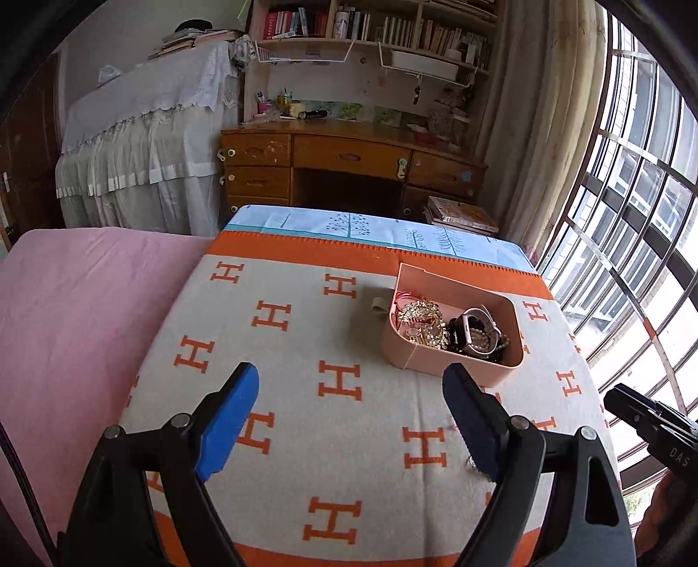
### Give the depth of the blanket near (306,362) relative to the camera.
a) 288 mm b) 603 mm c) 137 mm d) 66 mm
a

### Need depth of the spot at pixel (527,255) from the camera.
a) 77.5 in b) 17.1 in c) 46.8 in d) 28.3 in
d

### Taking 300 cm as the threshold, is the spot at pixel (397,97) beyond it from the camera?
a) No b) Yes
a

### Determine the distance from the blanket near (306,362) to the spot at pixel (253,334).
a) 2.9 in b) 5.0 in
a

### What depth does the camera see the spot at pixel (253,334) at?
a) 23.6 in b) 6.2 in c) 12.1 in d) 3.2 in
c

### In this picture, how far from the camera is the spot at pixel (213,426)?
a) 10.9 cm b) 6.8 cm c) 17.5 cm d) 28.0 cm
b

